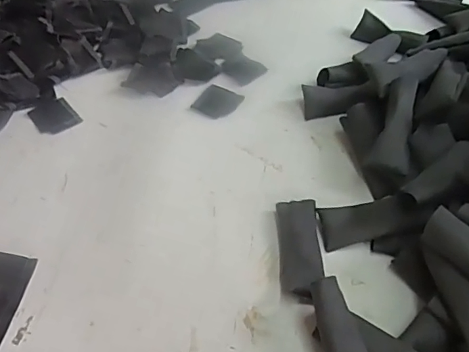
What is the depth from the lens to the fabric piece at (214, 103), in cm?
61.1
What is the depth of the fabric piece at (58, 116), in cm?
58.6
